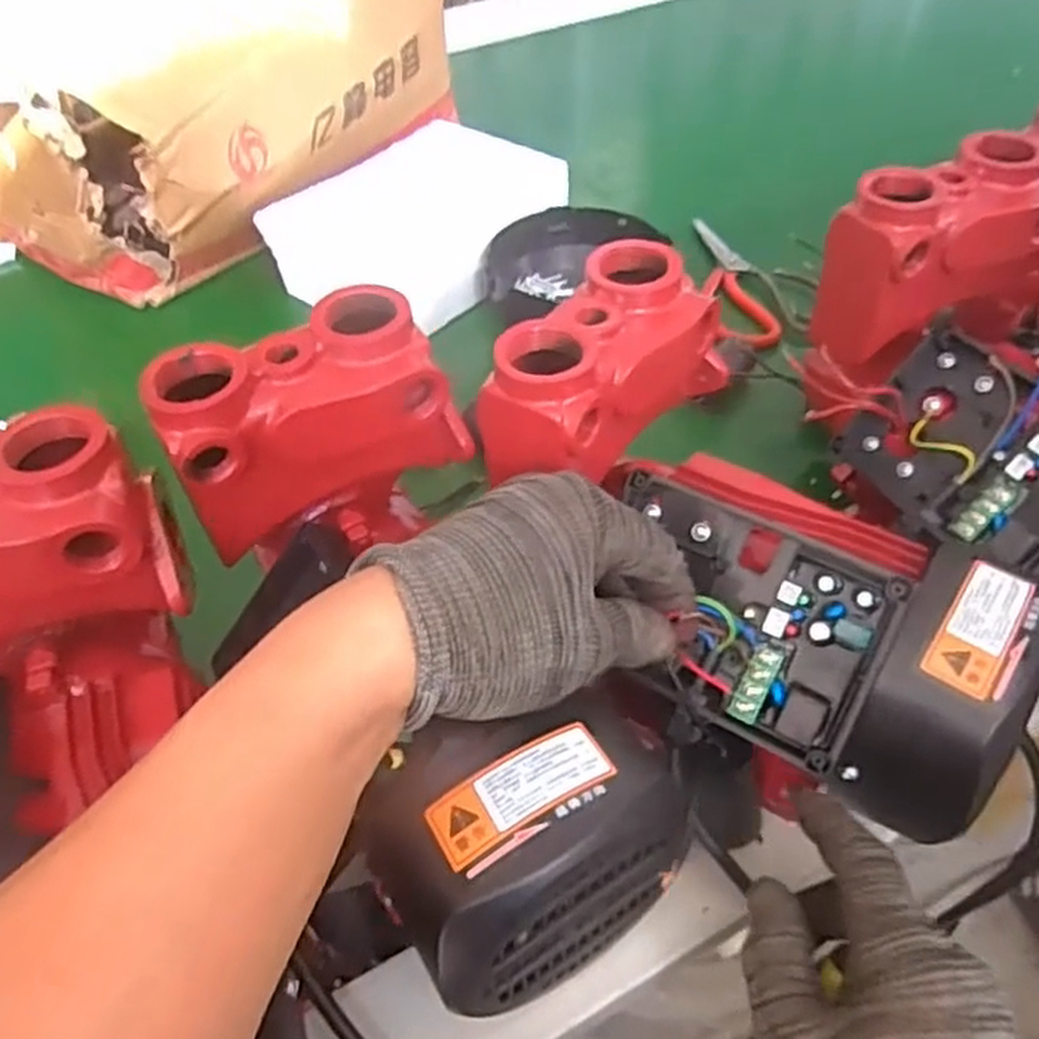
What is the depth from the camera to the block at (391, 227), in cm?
73.3
